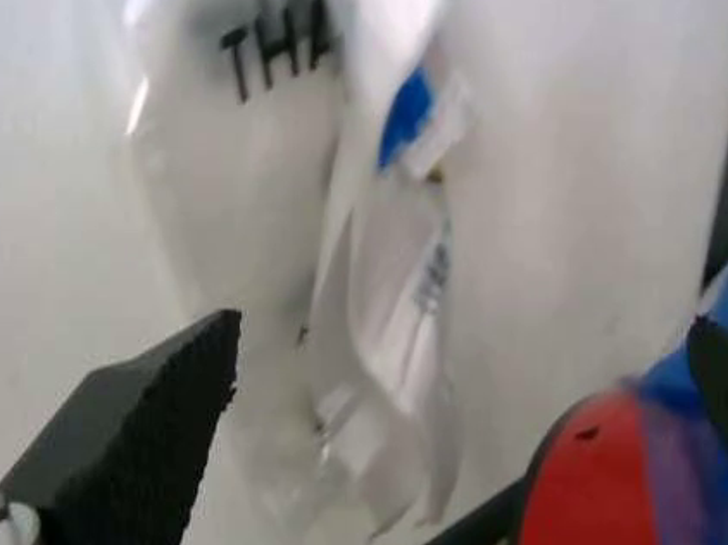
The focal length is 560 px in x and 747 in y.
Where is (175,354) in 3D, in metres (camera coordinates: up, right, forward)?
(-0.011, -0.033, 0.101)

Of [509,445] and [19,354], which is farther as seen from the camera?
[509,445]

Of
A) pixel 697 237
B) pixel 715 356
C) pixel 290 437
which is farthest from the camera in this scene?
pixel 697 237

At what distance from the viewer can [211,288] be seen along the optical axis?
326mm

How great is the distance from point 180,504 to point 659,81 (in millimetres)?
562

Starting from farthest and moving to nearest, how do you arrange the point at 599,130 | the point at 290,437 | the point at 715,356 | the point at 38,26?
the point at 599,130 > the point at 290,437 > the point at 38,26 > the point at 715,356

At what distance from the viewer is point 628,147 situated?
0.54 metres

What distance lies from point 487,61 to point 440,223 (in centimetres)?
10.6

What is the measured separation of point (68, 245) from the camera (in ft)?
1.06

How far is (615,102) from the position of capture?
0.51 meters

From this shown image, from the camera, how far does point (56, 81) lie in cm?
30.0

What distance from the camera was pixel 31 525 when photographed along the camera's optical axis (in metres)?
0.07

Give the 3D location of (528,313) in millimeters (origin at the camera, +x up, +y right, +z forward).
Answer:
(-30, 160, 528)

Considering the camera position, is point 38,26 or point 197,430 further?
point 38,26

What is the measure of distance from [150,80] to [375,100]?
0.345ft

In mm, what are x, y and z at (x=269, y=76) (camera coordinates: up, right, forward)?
(80, -50, 320)

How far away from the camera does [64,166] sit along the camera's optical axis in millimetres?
311

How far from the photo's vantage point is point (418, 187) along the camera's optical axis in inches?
14.72

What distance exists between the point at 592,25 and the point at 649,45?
0.08m

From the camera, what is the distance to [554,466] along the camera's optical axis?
11.48 inches

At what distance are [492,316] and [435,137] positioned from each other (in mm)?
189
